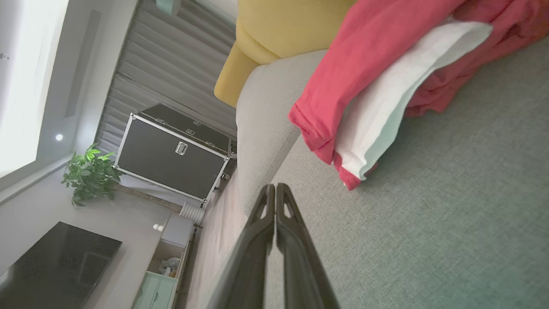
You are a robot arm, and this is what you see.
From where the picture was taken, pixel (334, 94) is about 19 centimetres away.
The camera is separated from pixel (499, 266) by 9 centimetres.
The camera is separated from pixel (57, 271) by 185 centimetres.
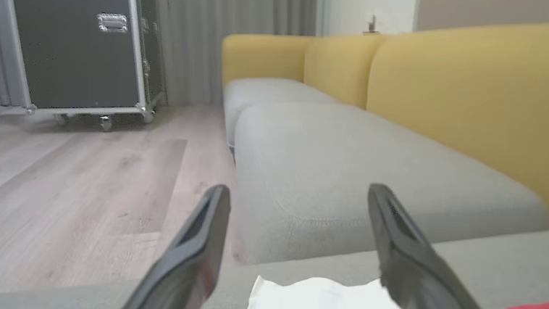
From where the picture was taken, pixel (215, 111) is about 322 centimetres away.
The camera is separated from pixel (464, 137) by 95 centimetres.
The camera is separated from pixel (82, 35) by 222 centimetres.
